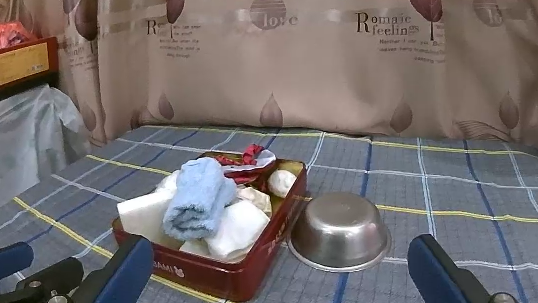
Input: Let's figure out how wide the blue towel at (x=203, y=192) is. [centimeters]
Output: 5.6
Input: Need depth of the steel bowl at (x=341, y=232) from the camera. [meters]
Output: 0.315
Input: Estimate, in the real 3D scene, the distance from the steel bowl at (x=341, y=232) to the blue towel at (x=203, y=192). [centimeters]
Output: 15.1
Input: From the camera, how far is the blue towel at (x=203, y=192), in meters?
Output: 0.304
